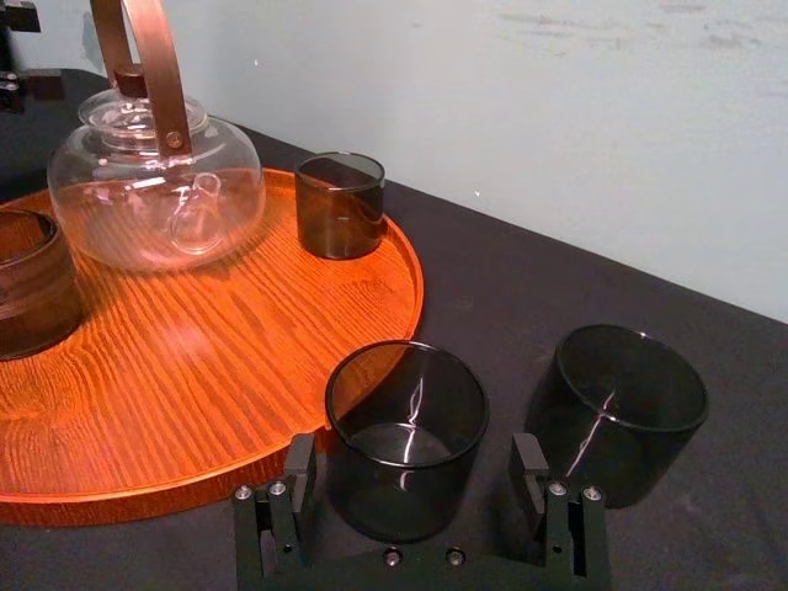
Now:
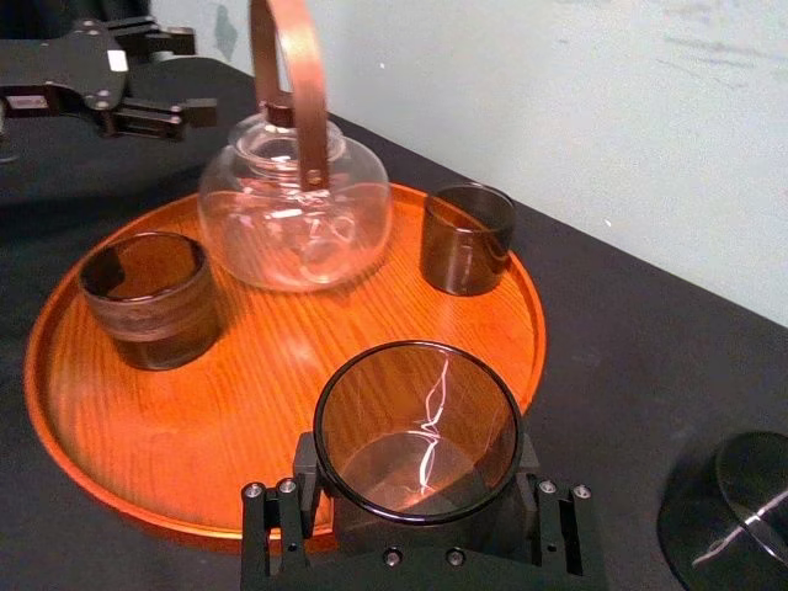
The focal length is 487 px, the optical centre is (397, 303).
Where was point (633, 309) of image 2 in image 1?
[501, 261]
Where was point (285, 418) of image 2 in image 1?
[165, 387]
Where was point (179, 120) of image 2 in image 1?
[15, 87]
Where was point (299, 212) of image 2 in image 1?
[163, 180]
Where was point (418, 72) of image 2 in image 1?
[286, 63]
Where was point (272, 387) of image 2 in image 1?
[147, 359]
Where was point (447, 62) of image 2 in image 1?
[312, 51]
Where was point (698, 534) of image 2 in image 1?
[556, 422]
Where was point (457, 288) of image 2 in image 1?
[337, 253]
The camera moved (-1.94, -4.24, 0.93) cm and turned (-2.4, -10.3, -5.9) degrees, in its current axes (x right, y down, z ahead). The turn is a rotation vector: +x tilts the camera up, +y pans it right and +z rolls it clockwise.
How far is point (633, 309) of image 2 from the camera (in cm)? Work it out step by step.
Same point in image 1: (501, 261)
Lens distortion: small
Corrected for the turn = (501, 261) rotated by (2.4, 10.3, 5.9) degrees = (603, 254)
Parallax in y = 254 − 309 = -55 px
Pixels from centre = 254 − 303 = -49 px
Depth = (focal length × move down − pixels from centre × move ahead) / parallax = (487 × (-4.24) − (-49) × 0.93) / (-55) = (-2064.88 − (-45.57)) / (-55) = -2019.31 / (-55) = 36.7 cm
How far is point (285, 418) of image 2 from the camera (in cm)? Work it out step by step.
Same point in image 1: (165, 387)
Lens distortion: small
Corrected for the turn = (165, 387) rotated by (2.4, 10.3, 5.9) degrees = (260, 343)
Parallax in y = 343 − 418 = -75 px
Pixels from centre = 343 − 303 = 40 px
Depth = (focal length × move down − pixels from centre × move ahead) / parallax = (487 × (-4.24) − 40 × 0.93) / (-75) = (-2064.88 − 37.2) / (-75) = -2102.08 / (-75) = 28.0 cm
